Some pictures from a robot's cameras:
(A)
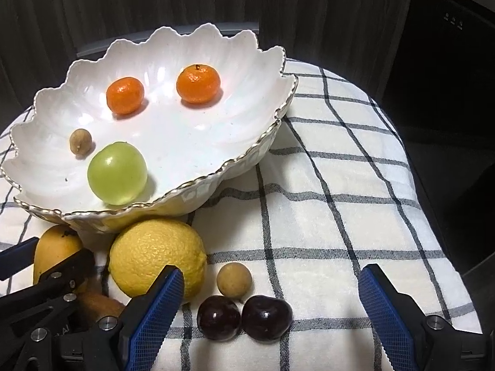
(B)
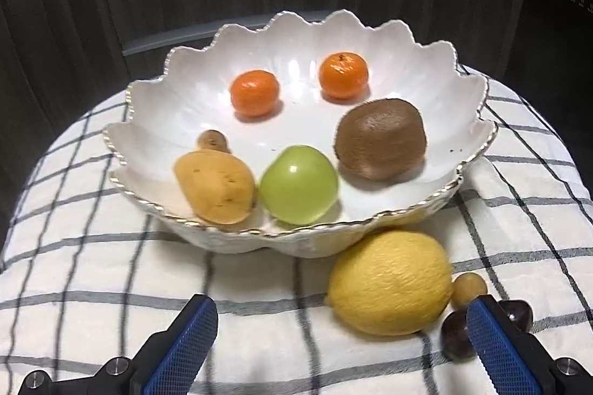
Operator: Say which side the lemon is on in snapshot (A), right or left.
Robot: Left.
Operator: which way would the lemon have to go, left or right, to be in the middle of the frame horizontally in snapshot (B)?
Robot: Left.
